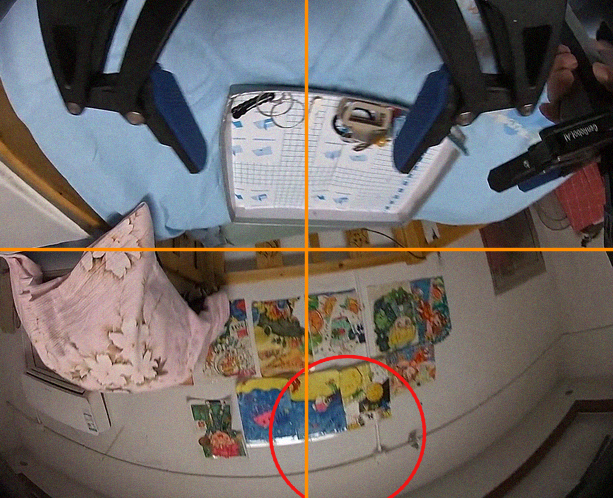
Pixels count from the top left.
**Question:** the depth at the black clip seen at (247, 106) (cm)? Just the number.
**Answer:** 25.6

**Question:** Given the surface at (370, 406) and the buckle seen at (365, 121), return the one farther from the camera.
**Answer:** surface at (370, 406)

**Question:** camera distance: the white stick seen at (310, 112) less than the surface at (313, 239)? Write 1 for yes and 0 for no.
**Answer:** 1

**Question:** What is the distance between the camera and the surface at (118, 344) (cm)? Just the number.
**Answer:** 33.5

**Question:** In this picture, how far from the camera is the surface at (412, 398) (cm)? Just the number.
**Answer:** 108.5

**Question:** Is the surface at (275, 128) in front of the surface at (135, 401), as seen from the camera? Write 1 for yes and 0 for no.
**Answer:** 1

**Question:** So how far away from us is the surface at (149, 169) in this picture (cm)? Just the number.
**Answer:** 28.2

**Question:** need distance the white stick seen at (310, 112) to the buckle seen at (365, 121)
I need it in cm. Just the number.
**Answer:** 7.1

